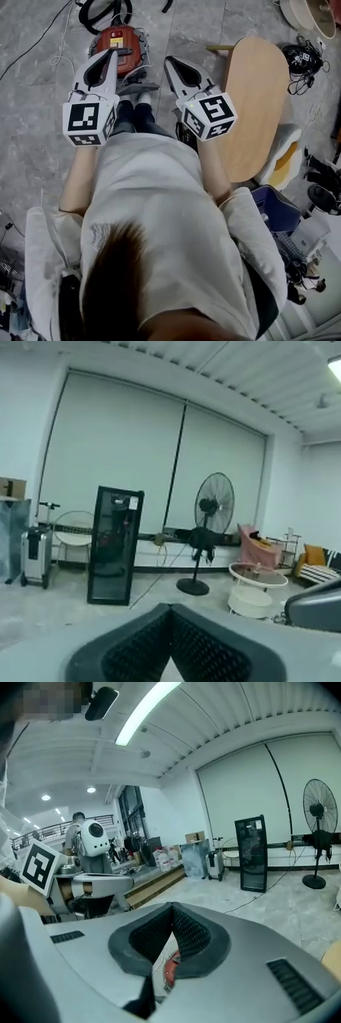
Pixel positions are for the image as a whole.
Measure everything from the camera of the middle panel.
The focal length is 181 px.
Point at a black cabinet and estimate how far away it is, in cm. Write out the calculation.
Location: (115, 545)
Edges: (91, 543), (135, 549)
Size in the image = sqrt((135 - 91)**2 + (549 - 543)**2) = 44 px
Actual size ~ 38.9 cm
Depth = focal length * actual size / size in the image = 181 * 38.9 / 44 = 160.0 cm
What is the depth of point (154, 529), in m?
2.777
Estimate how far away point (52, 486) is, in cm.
217.7
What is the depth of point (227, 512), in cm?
214.4
